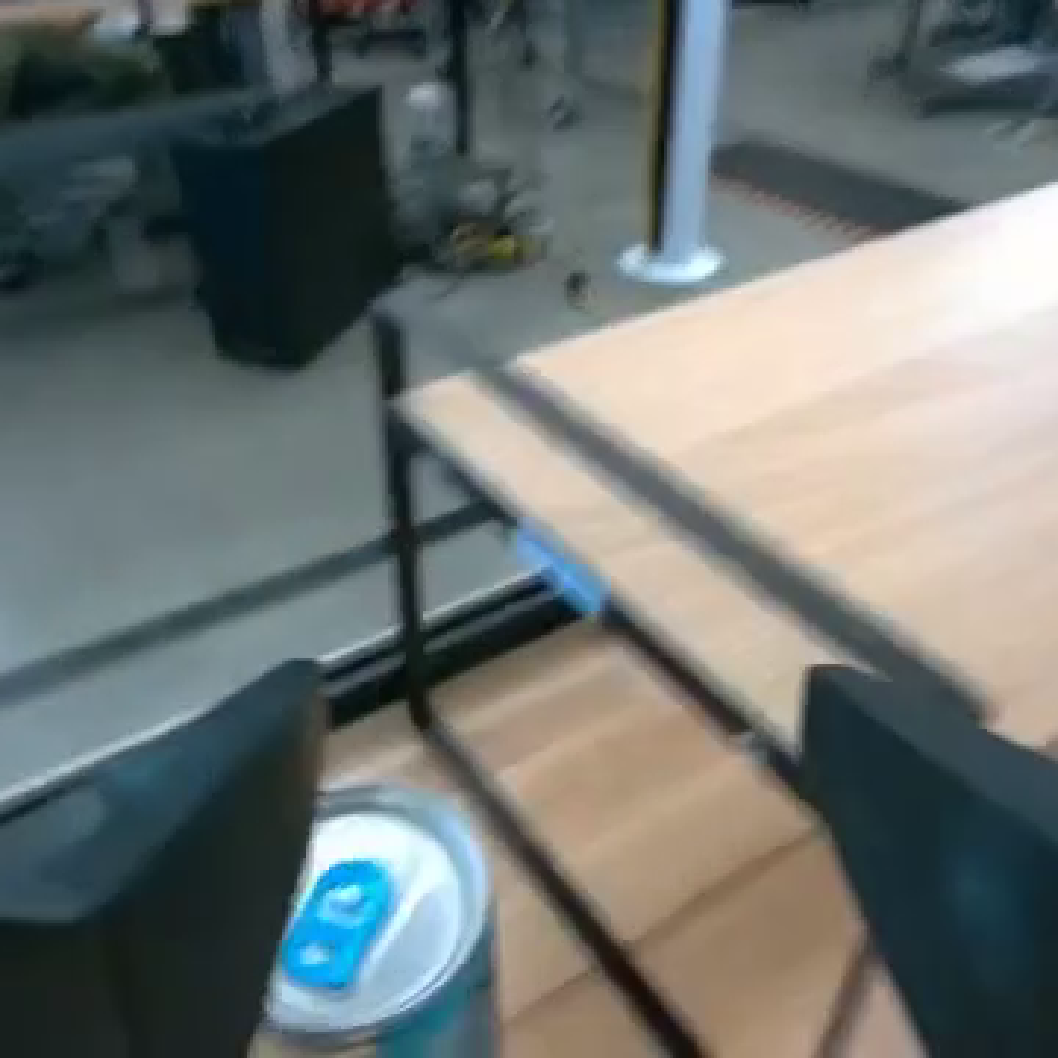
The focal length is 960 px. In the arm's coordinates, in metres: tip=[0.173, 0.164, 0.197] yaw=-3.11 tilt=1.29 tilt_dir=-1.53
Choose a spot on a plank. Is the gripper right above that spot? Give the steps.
Plank: pixel (988, 409)
Spot straight below the gripper: (557, 1029)
Gap right in the image ~ 0.144 m
Gap up in the image ~ 0.179 m
Image right, in the arm's axes = (cos(yaw), sin(yaw)) = (cos(-3.11), sin(-3.11)) = (-1.000, -0.032)
Image up, in the arm's axes = (-sin(yaw), cos(yaw)) = (0.032, -1.000)
Move = gap right * image right + gap up * image up = 0.144 * (-1.000, -0.032) + 0.179 * (0.032, -1.000) = (-0.138, -0.184) m
Goal = tip + move = (0.173, 0.164) + (-0.138, -0.184) = (0.035, -0.020) m
Distance to move = sqrt((-0.138)**2 + (-0.184)**2) = 0.230 m
Lined up (within 0.02 m)? 0.230 >= 0.02, so no
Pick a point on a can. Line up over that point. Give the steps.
Can: pixel (383, 988)
Spot straight below the gripper: (557, 1029)
Gap right in the image ~ -0.032 m
Gap up in the image ~ 0.022 m
Image right, in the arm's axes = (cos(yaw), sin(yaw)) = (cos(-3.11), sin(-3.11)) = (-1.000, -0.032)
Image up, in the arm's axes = (-sin(yaw), cos(yaw)) = (0.032, -1.000)
Move = gap right * image right + gap up * image up = -0.032 * (-1.000, -0.032) + 0.022 * (0.032, -1.000) = (0.033, -0.021) m
Goal = tip + move = (0.173, 0.164) + (0.033, -0.021) = (0.206, 0.143) m
Distance to move = sqrt(0.033**2 + (-0.021)**2) = 0.039 m
Lined up before the move (within 0.02 m)? 0.039 >= 0.02, so no
